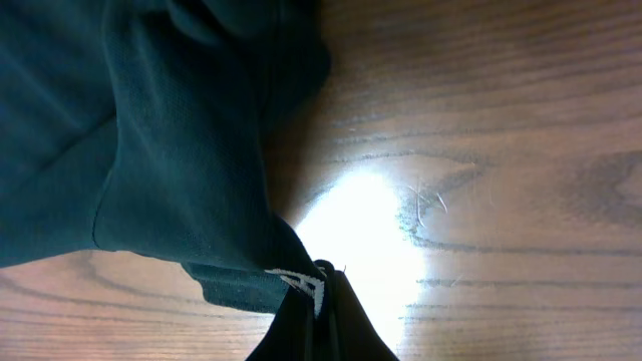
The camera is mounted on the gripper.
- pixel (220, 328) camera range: 23.8 centimetres
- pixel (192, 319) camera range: 24.0 centimetres
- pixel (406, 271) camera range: 19.5 centimetres
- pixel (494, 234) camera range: 17.8 centimetres
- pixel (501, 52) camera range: 15.1 centimetres
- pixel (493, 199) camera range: 17.2 centimetres
